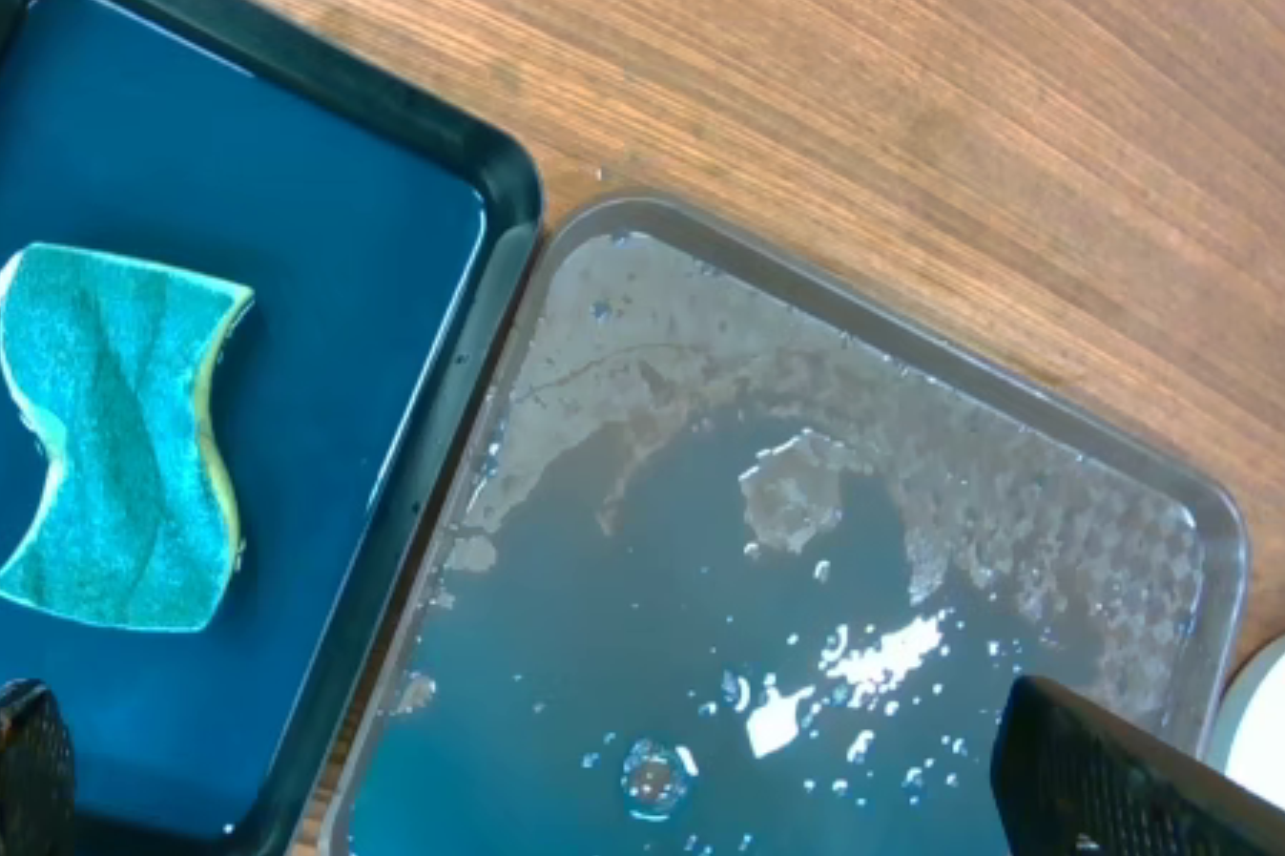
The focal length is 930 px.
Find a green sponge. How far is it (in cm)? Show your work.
Location: (115, 324)
Edge pixels: (111, 625), (127, 259)
Size in pixels = √((127 − 111)² + (625 − 259)²) = 366 px
Physical size ≈ 11.1 cm
Depth = focal length × physical size ÷ size in pixels = 930 × 11.1 ÷ 366 = 28.2 cm
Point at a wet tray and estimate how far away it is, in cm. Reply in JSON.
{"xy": [127, 121], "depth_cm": 30.6}
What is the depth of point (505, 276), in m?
0.333
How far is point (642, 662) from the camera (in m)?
0.368
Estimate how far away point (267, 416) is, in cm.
32.1
